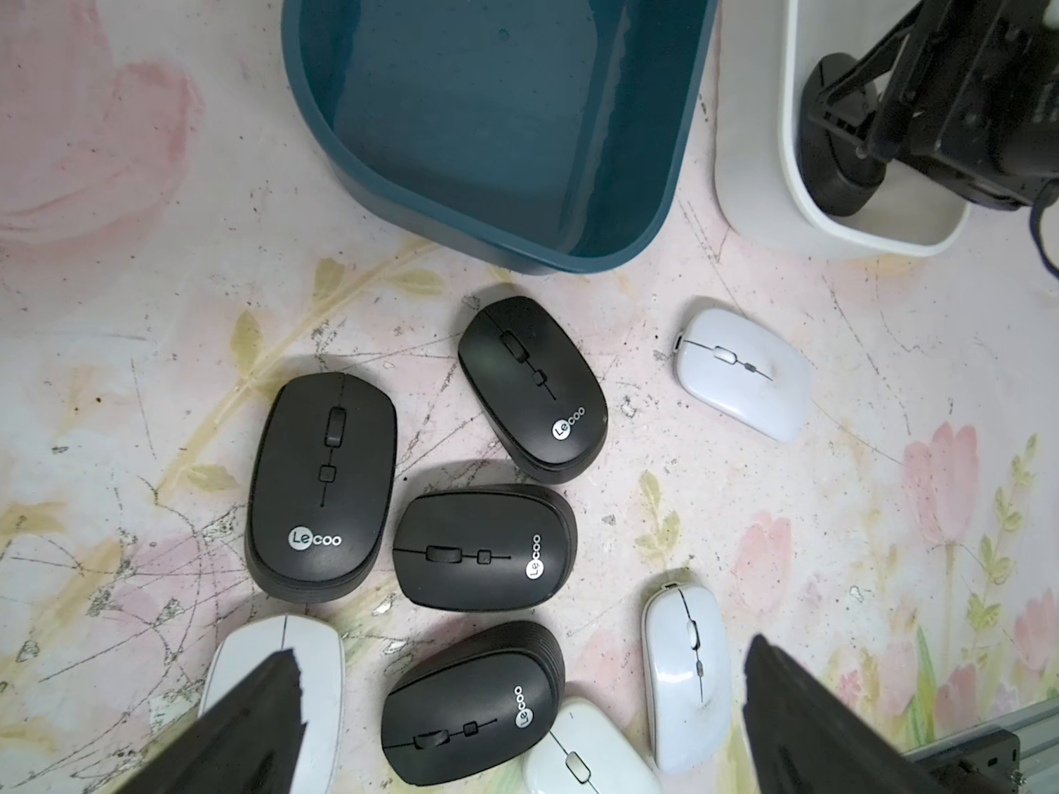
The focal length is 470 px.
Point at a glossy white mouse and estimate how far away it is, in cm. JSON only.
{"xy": [739, 366], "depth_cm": 28.8}
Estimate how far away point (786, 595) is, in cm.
34.3
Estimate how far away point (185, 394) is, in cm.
20.8
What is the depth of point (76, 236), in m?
0.192
